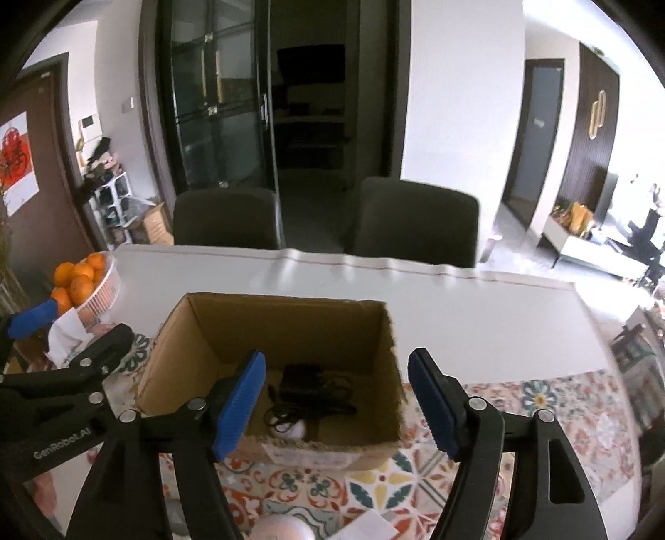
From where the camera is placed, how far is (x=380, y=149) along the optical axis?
1.317 metres

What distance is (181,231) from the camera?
0.658 m

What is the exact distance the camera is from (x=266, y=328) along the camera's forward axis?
28.2 cm

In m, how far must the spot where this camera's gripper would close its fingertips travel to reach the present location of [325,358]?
0.197

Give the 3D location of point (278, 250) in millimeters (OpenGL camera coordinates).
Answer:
(-136, 85, -593)

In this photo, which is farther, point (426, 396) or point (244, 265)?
point (244, 265)

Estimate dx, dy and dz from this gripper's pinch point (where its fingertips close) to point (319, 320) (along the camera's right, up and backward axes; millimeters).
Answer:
(-18, 0, -138)

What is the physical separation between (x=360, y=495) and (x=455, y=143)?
4.576ft

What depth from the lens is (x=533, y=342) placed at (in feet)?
1.275

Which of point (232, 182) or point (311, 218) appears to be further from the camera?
point (311, 218)

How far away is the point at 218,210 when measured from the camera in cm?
62.2

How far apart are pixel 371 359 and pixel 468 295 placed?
301 mm

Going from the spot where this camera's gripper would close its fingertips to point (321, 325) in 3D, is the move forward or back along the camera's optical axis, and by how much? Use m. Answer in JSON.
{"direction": "forward", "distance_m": 0.144}

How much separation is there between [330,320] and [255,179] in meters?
1.457

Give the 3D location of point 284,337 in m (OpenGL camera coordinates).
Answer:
(-0.060, -0.060, -0.292)

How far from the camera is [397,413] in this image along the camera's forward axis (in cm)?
17.3

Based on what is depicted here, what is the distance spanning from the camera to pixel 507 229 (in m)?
2.297

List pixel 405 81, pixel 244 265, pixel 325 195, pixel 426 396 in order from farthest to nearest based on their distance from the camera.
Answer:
pixel 325 195, pixel 405 81, pixel 244 265, pixel 426 396

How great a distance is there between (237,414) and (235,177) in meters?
1.669

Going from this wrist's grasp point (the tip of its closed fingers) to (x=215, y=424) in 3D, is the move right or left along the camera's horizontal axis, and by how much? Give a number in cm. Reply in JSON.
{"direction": "left", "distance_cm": 3.9}

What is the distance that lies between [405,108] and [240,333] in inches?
47.83

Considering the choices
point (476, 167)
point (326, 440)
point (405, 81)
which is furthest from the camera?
point (476, 167)

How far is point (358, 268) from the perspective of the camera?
21.58 inches

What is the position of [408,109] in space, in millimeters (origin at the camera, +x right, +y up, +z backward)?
(346, 844, -973)

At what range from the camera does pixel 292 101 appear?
7.722ft

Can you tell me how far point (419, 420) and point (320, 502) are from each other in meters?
0.172

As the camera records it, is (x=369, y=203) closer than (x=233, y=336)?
No
